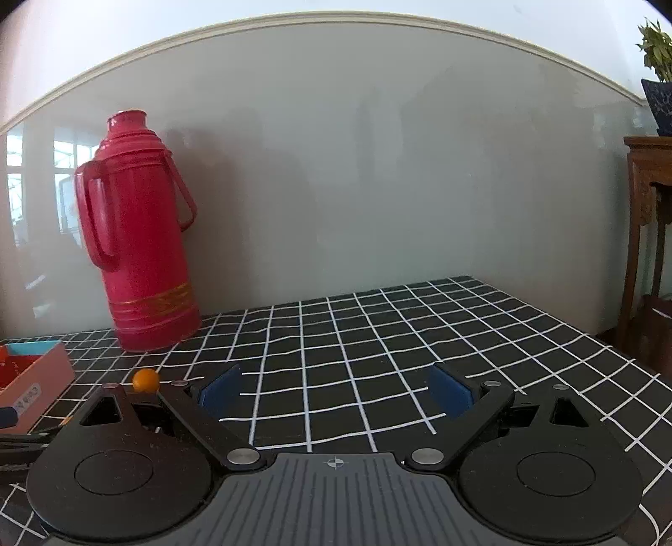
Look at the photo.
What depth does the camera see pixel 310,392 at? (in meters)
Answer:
0.290 m.
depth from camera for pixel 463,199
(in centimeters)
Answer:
56.3 cm.
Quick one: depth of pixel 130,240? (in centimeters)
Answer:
36.7 cm.
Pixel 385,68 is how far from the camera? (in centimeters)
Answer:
48.3 cm.
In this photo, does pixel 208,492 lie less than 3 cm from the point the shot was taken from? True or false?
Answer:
False.
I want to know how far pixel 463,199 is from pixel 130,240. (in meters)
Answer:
0.582 m.
